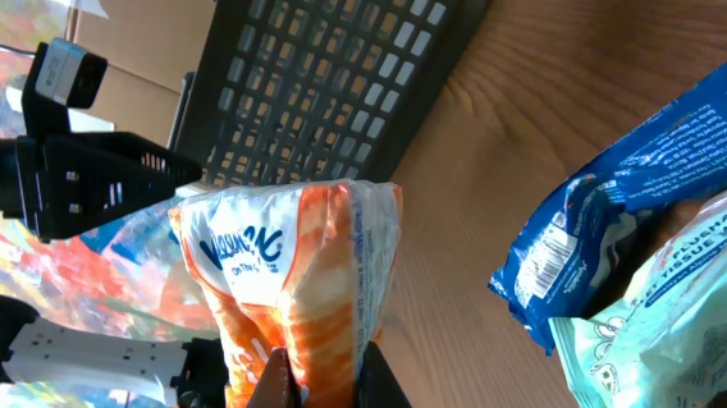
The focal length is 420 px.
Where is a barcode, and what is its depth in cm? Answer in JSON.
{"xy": [552, 251], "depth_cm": 20.5}
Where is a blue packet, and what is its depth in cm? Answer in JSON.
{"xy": [662, 168], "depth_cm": 17.2}
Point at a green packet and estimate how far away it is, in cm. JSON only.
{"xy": [645, 353], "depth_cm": 13.3}
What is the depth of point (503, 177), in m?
0.325
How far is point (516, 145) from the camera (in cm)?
32.4
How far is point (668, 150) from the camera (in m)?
0.170
